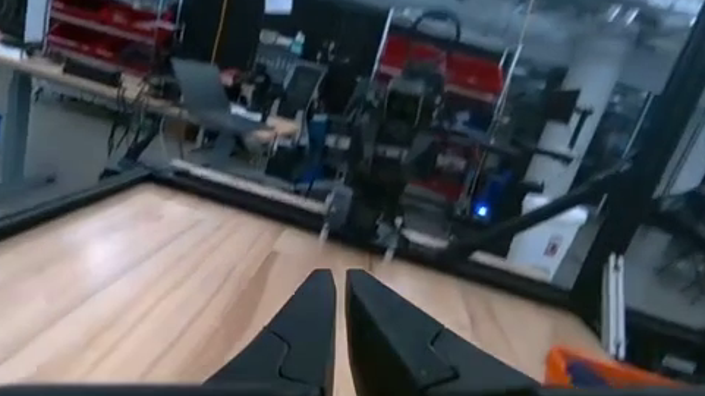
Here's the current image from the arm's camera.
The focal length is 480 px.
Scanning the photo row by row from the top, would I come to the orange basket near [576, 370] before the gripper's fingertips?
no

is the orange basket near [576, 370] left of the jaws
no

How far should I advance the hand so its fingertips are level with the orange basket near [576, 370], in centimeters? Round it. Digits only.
24

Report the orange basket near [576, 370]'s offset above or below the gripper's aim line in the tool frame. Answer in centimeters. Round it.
down: 21

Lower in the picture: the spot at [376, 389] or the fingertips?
the spot at [376, 389]

